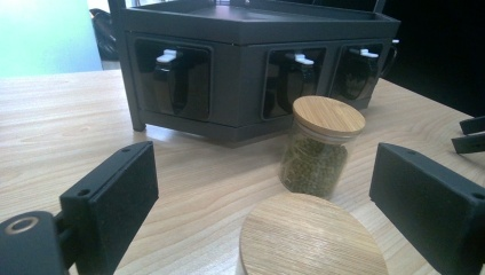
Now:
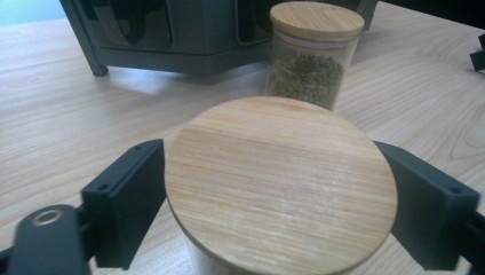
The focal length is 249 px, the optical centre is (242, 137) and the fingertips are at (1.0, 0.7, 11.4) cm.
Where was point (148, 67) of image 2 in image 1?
[183, 129]
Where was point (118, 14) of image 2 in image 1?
[171, 89]
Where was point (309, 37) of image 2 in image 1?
[323, 132]
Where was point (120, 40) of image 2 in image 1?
[168, 110]
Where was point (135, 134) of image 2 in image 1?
[171, 191]
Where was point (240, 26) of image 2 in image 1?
[265, 107]
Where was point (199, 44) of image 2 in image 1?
[231, 118]
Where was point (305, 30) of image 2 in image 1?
[321, 128]
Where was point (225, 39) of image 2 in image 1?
[252, 116]
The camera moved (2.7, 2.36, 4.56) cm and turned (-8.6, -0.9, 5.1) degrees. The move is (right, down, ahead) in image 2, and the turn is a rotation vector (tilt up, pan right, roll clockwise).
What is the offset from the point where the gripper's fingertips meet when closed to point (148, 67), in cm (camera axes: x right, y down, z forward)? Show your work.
Match in image 1: (183, 129)
Lens distortion: small
Corrected for the turn = (183, 129) rotated by (8.6, 0.9, -5.1) degrees = (184, 96)
Parallax in x = 184 − 148 = 36 px
Pixels from centre = 184 − 242 = -58 px
Depth = (focal length × move right − pixels from centre × move ahead) / parallax = (249 × 2.7 − (-58) × 4.56) / 36 = (672.3 − (-264.48)) / 36 = 936.78 / 36 = 26.0 cm
Right of the camera = (x − centre x) × depth / focal length = (148 − 242) × 26.0 / 249 = -9.8 cm
Down from the camera = (y − centre y) × depth / focal length = (67 − 137) × 26.0 / 249 = -7.3 cm
Offset = (right, down, depth) − fingertips = (-9.8, -7.3, 26.0) − (1.0, 0.7, 11.4) = (-10.8, -8.0, 14.6) cm
Would closing now pinch that exact spot? no
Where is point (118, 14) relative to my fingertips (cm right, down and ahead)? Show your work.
Match in image 1: (171, 89)
Lens distortion: small
Corrected for the turn = (171, 89) rotated by (8.6, 0.9, -5.1) degrees = (167, 56)
Parallax in x = 167 − 118 = 49 px
Pixels from centre = 167 − 242 = -75 px
Depth = (focal length × move right − pixels from centre × move ahead) / parallax = (249 × 2.7 − (-75) × 4.56) / 49 = (672.3 − (-342)) / 49 = 1014.3 / 49 = 20.7 cm
Right of the camera ≈ -10.5 cm
Down from the camera ≈ -10.3 cm
Offset = (right, down, depth) − fingertips = (-10.5, -10.3, 20.7) − (1.0, 0.7, 11.4) = (-11.5, -11.0, 9.3) cm
Would closing now pinch that exact spot? no
